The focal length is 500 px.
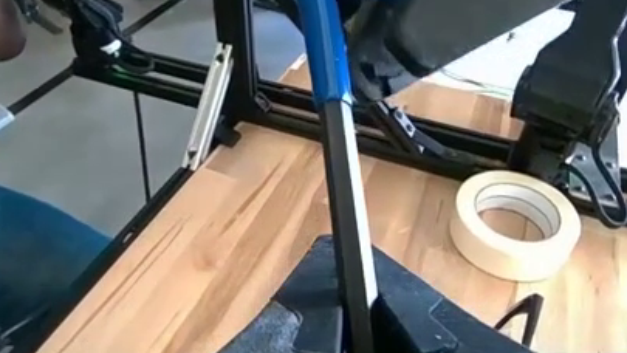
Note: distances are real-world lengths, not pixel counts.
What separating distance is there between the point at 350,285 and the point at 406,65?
0.054 metres

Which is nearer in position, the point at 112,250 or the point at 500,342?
the point at 500,342

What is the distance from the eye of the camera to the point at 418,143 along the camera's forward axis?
573 mm

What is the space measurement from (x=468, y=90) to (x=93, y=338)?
558 mm

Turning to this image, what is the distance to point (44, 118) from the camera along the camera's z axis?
2.052 meters

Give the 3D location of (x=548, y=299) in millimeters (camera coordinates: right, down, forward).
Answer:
(213, 112, 460)

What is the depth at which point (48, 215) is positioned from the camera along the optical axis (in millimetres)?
711

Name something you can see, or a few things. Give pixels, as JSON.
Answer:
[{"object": "thin dark shaft", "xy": [336, 202]}]

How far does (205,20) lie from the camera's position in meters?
2.712

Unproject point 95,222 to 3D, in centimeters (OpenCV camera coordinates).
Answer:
(-72.1, 15.1, 162.2)

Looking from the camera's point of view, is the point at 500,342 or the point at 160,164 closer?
the point at 500,342

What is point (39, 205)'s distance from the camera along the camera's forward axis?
0.724m

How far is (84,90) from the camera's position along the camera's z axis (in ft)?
7.288

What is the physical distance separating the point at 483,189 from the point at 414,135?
0.335 ft

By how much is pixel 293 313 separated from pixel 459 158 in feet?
1.746

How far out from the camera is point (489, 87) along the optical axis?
0.713m

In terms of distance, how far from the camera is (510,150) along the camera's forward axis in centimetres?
56.8

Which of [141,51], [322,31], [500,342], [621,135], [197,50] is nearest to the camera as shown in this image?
[500,342]
